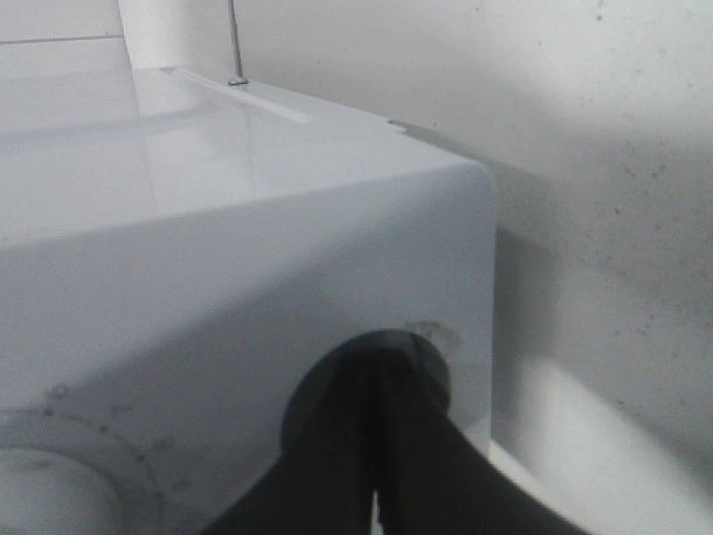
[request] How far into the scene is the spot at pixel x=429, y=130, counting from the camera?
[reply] From the viewpoint of this photo, the spot at pixel x=429, y=130 is 15.7 centimetres away.
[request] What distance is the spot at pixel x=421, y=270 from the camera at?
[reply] In camera coordinates, the spot at pixel x=421, y=270 has a depth of 11.0 centimetres.
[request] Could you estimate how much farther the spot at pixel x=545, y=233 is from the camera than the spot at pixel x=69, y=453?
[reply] Relative to the spot at pixel x=69, y=453, the spot at pixel x=545, y=233 is further back by 3.9 centimetres.
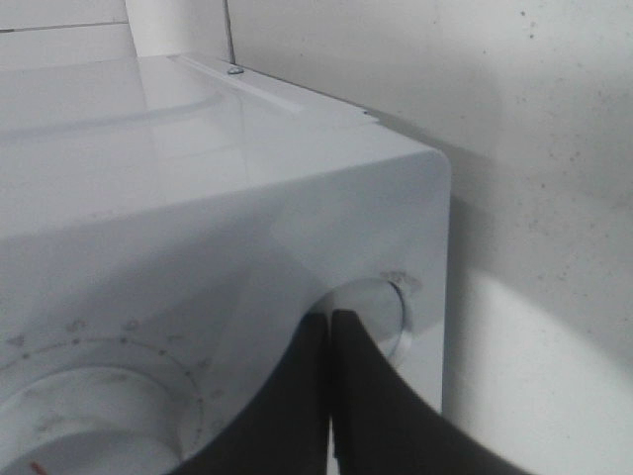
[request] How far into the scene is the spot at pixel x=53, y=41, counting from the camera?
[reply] From the viewpoint of this photo, the spot at pixel x=53, y=41 is 64.3 centimetres away.
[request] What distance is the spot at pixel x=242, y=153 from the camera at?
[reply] In camera coordinates, the spot at pixel x=242, y=153 has a depth of 12.6 centimetres.
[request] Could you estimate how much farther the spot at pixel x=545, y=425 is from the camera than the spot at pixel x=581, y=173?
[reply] Relative to the spot at pixel x=581, y=173, the spot at pixel x=545, y=425 is further back by 2.5 centimetres.
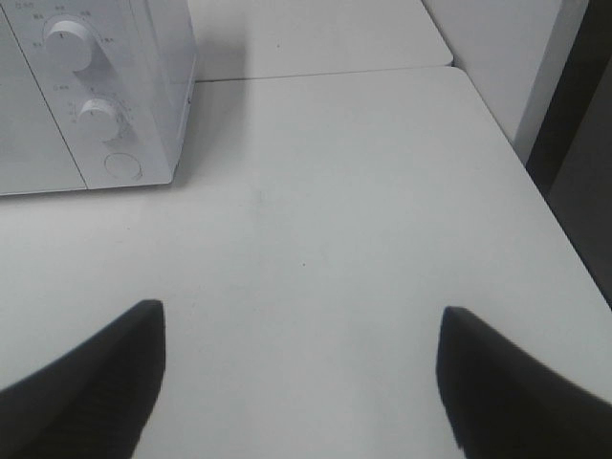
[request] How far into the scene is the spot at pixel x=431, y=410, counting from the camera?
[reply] From the viewpoint of this photo, the spot at pixel x=431, y=410 is 35.6 centimetres away.
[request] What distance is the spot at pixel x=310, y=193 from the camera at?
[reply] In camera coordinates, the spot at pixel x=310, y=193 has a depth of 52.6 centimetres.
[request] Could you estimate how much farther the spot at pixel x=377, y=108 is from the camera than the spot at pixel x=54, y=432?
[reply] Relative to the spot at pixel x=54, y=432, the spot at pixel x=377, y=108 is further back by 57.3 centimetres.
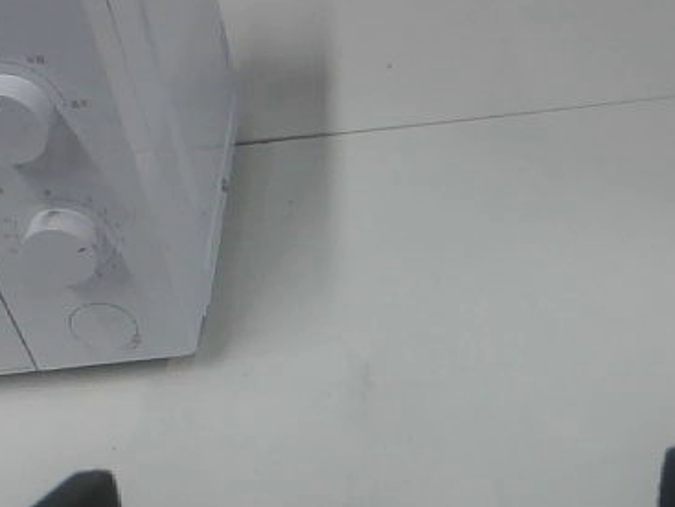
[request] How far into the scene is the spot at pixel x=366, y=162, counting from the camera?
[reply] From the viewpoint of this photo, the spot at pixel x=366, y=162 is 63.3 centimetres away.
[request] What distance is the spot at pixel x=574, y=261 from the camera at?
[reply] In camera coordinates, the spot at pixel x=574, y=261 has a depth of 53.6 centimetres.
